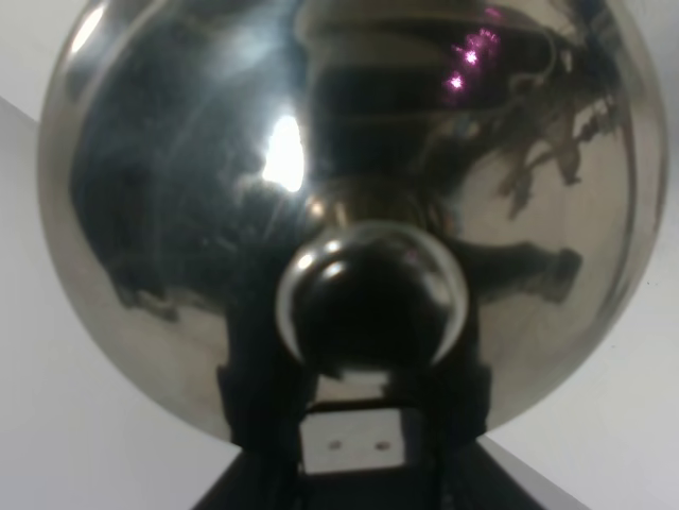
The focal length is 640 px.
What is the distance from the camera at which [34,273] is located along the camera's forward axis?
1.446ft

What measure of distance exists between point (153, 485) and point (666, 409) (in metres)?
0.312

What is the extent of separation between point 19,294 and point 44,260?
28 mm

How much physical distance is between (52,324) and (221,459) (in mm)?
145

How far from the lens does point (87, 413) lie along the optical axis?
42.6 centimetres

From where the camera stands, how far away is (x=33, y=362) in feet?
1.392

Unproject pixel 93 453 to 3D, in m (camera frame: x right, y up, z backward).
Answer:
(-0.159, -0.130, -0.425)

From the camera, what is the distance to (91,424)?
1.397ft

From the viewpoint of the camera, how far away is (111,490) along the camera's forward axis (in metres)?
0.422

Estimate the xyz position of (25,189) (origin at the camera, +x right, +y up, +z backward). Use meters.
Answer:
(-0.218, 0.044, -0.456)

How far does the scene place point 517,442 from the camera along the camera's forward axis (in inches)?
16.43

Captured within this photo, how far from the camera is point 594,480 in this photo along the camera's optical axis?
1.329 feet

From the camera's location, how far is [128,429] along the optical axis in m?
0.430

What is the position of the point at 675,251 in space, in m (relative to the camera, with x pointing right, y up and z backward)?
(0.117, 0.000, -0.226)

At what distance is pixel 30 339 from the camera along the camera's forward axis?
428 mm
